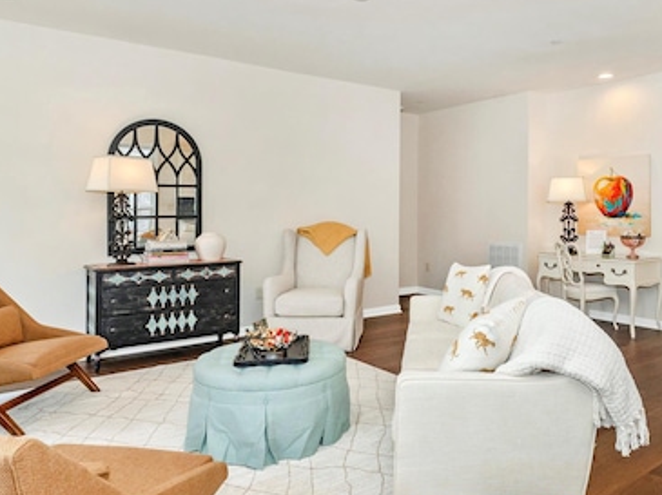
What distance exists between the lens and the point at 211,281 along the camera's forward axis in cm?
481

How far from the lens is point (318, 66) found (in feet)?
17.4

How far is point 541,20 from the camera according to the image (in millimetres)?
3769

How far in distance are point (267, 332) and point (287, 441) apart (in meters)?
0.57

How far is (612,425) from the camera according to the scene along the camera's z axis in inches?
71.4

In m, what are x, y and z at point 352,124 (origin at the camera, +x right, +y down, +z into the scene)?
(0.28, -1.37, 6.01)

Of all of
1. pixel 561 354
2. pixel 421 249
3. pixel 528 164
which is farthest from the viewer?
pixel 421 249

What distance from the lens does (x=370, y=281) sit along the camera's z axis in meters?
6.16

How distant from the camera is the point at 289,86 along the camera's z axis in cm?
561

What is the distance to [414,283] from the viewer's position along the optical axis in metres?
7.97

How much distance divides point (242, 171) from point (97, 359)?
81.5 inches

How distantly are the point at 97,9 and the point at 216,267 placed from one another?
6.88ft

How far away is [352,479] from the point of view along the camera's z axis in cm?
248

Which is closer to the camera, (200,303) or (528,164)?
(200,303)

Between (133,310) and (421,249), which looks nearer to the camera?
(133,310)

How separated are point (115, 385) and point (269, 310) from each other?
1.26m

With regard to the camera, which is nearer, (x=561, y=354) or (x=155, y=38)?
(x=561, y=354)

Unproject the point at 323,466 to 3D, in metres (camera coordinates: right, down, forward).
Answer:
(-0.02, 1.06, 2.62)

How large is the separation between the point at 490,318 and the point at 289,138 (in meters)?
3.91

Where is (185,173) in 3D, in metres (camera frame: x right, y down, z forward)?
(-1.26, -0.67, 5.14)

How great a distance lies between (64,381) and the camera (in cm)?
383

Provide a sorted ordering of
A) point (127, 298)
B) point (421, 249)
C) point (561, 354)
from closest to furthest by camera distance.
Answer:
point (561, 354) → point (127, 298) → point (421, 249)

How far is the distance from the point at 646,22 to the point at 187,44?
3.70 m
